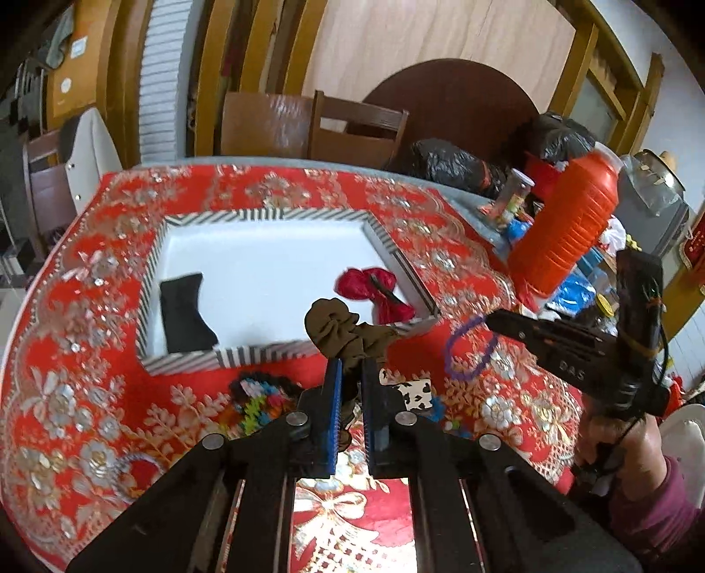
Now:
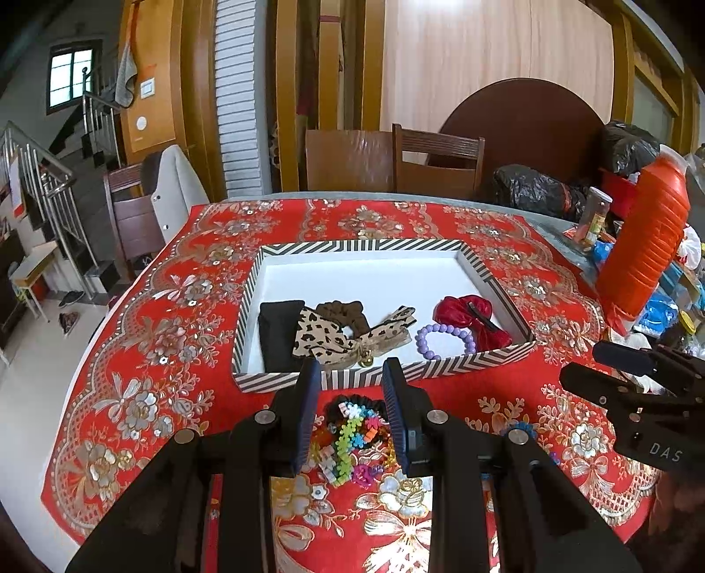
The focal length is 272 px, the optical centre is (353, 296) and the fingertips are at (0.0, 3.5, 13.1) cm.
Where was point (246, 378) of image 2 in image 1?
[152, 360]
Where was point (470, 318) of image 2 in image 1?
[373, 291]
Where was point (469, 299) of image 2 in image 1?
[372, 271]
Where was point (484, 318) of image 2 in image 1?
[387, 291]
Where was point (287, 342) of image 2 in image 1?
[187, 320]
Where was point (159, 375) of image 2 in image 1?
[73, 364]
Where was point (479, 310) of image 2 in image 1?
[382, 283]
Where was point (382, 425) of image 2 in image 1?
[285, 401]
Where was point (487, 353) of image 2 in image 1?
[389, 326]
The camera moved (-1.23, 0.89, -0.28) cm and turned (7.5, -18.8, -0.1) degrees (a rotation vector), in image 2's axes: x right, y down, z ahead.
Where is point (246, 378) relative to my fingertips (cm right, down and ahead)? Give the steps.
Same point in image 1: (152, 360)
Lens distortion: too large to triangulate
Depth by eye ≈ 22.4 cm
Right of the camera ≈ -9.6 cm
Down from the camera ≈ 7.4 cm
Offset = (right, down, depth) - fingertips = (-9.6, 7.4, 22.4) - (0.0, 3.5, 13.1) = (-9.6, 3.9, 9.3) cm
If I closed now, would that point be between the fingertips? no
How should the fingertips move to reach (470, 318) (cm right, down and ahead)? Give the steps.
Same point in image 1: (373, 291)
Lens distortion: too large to triangulate
Depth by eye ≈ 31.5 cm
Right of the camera ≈ 14.7 cm
Down from the camera ≈ 2.8 cm
Offset = (right, down, depth) - fingertips = (14.7, 2.8, 31.5) - (0.0, 3.5, 13.1) = (14.7, -0.7, 18.4) cm
If I closed now, would that point be between the fingertips? no
